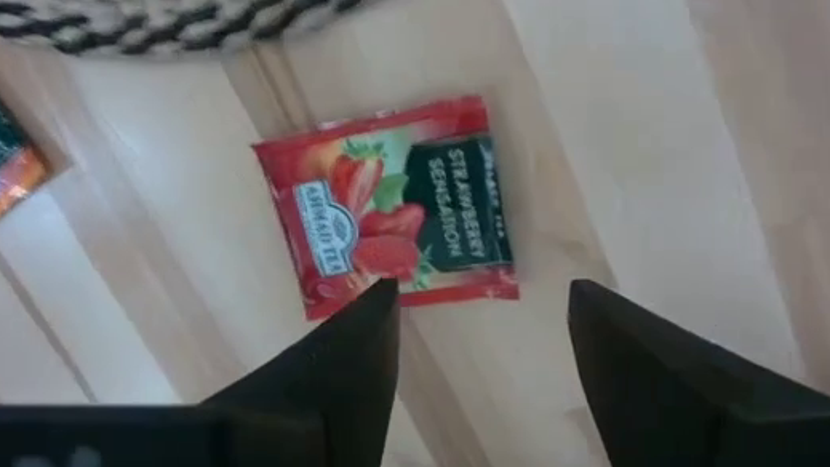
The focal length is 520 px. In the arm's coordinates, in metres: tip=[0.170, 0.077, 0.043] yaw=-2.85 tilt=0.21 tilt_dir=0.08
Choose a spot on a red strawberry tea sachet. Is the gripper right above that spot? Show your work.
Red strawberry tea sachet: at (386, 191)
Going straight down, the gripper lands at: (508, 213)
Error right in the picture ~ -0.038 m
Error up in the picture ~ 0.004 m
Picture right, in the arm's axes = (cos(yaw), sin(yaw)) = (cos(-2.85), sin(-2.85)) = (-0.958, -0.287)
Picture up, in the arm's axes = (-sin(yaw), cos(yaw)) = (0.287, -0.958)
Move = error right * picture right + error up * picture up = -0.038 * (-0.958, -0.287) + 0.004 * (0.287, -0.958) = (0.038, 0.007) m
Target = tip + move = (0.170, 0.077) + (0.038, 0.007) = (0.208, 0.084) m
Distance to move = sqrt(0.038**2 + 0.007**2) = 0.039 m
Lined up (within 0.02 m)? 0.039 >= 0.02, so no
